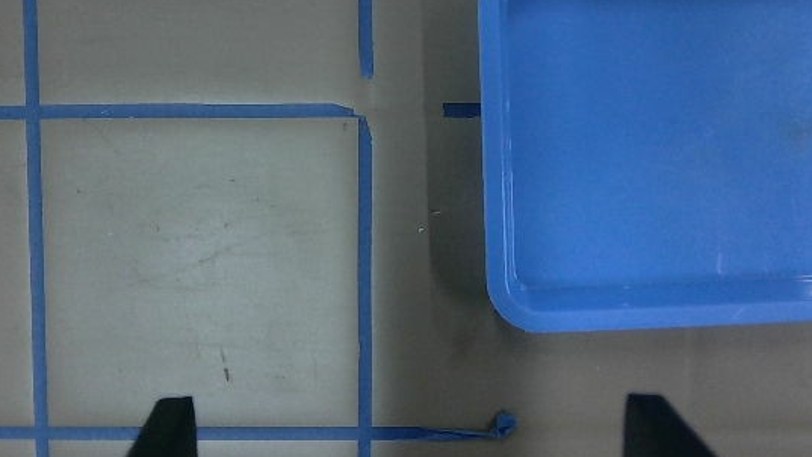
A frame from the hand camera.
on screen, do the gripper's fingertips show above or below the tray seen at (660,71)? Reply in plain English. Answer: The gripper's fingertips appear below the tray seen at (660,71) in the image.
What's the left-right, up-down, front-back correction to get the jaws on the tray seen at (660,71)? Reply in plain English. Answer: To get to the tray: 20.1 centimeters right, 7.5 centimeters up and 35.6 centimeters forward.
